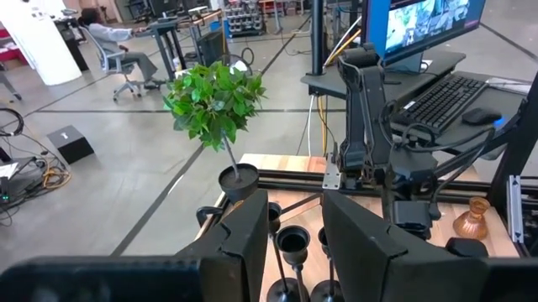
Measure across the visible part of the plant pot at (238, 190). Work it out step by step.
Actual span: about 11.8 cm
Edges: (222, 190), (257, 172)
Apparent span = sqrt((257 - 222)^2 + (190 - 172)^2) = 39 px
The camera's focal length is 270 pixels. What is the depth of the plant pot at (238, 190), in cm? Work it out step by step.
Distance = focal length * actual span / apparent span = 270 * 11.8 / 39 = 81.7 cm
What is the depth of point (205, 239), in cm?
6.6
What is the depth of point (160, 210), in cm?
212.9
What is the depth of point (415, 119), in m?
0.944
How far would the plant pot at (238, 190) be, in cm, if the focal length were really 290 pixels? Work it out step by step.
Distance = focal length * actual span / apparent span = 290 * 11.8 / 39 = 87.7 cm
